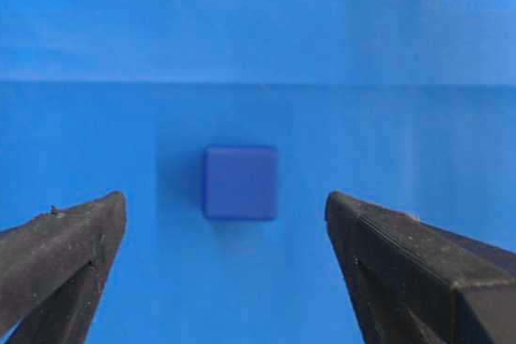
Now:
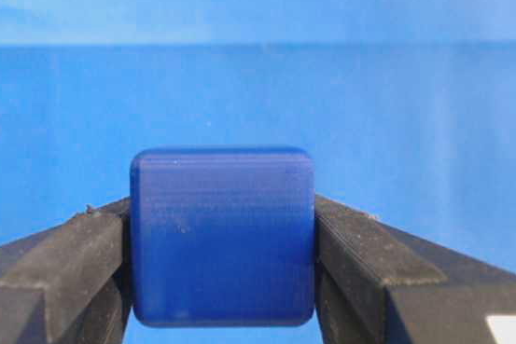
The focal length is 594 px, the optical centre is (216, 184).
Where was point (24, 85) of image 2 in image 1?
[62, 113]
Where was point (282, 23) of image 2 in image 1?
[284, 67]
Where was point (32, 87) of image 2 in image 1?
[69, 115]
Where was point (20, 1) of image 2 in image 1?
[61, 42]
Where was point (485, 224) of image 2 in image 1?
hidden
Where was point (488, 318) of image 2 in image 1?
moved
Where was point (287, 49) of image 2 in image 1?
[288, 89]
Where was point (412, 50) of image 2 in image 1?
[394, 92]
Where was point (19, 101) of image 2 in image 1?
[57, 127]
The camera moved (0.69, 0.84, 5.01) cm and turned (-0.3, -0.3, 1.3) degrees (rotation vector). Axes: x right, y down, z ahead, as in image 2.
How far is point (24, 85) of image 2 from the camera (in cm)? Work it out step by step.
In image 1: (62, 113)
Lens distortion: small
Without the rotation = (62, 113) rotated by (0.3, 0.3, -1.3) degrees = (64, 113)
Shift in x = 64 - 24 = 40 px
Pixels from centre = 64 - 216 = -152 px
Depth = (focal length · move right - pixels from centre · move ahead) / shift = (594 · 0.69 - (-152) · 5.01) / 40 = (409.86 - (-761.52)) / 40 = 1171.38 / 40 = 29.3 cm
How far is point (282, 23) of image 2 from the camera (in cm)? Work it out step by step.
In image 1: (284, 67)
Lens distortion: small
Without the rotation = (284, 67) rotated by (0.3, 0.3, -1.3) degrees = (285, 62)
Shift in y = 62 - 23 = 39 px
Pixels from centre = 62 - 184 = -122 px
Depth = (focal length · move down - pixels from centre · move ahead) / shift = (594 · 0.84 - (-122) · 5.01) / 39 = (498.96 - (-611.22)) / 39 = 1110.18 / 39 = 28.5 cm
